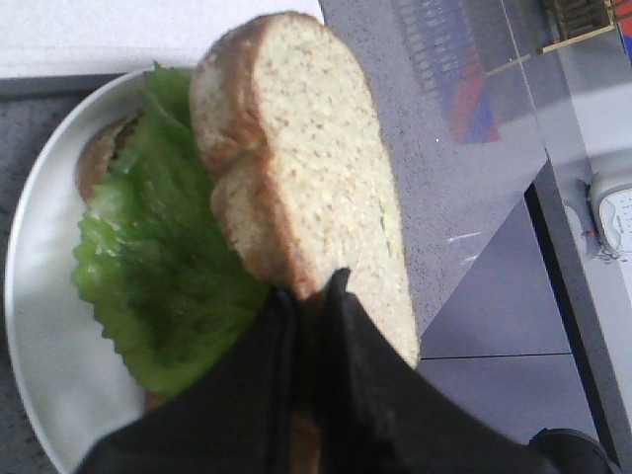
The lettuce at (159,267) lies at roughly 6 in from the camera.
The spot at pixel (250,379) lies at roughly 3 in from the camera.
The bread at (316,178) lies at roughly 5 in from the camera.
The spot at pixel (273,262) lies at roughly 4 in from the camera.
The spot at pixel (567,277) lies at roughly 42 in from the camera.
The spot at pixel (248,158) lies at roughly 4 in from the camera.
